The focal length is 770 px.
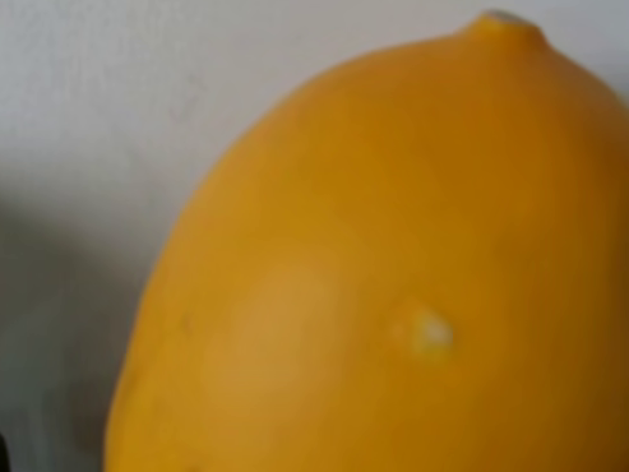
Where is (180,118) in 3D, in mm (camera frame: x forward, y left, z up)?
(128, 22, 20)

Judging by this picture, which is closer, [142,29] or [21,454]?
[142,29]

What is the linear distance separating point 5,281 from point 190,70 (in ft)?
0.172

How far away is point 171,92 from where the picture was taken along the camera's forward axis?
0.416ft

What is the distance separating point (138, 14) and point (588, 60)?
7.1 cm

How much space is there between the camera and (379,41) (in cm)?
12.4

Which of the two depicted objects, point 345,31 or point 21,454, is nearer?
point 345,31

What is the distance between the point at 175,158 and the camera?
131 millimetres

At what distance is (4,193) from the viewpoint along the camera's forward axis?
13.4 centimetres

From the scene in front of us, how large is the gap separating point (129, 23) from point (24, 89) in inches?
0.83

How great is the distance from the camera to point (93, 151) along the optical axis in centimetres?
13.1

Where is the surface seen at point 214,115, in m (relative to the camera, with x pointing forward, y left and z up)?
(0.128, 0.016, 0.020)

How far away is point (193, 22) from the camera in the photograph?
0.123 m

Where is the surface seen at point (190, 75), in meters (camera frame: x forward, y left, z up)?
(0.126, 0.020, 0.026)

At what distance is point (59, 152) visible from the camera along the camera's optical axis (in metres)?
0.131

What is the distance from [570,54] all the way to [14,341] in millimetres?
110

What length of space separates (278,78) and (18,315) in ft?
0.216

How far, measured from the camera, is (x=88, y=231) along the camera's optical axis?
136 millimetres

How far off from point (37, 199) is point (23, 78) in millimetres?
21

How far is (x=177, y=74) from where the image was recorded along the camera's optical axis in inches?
4.96
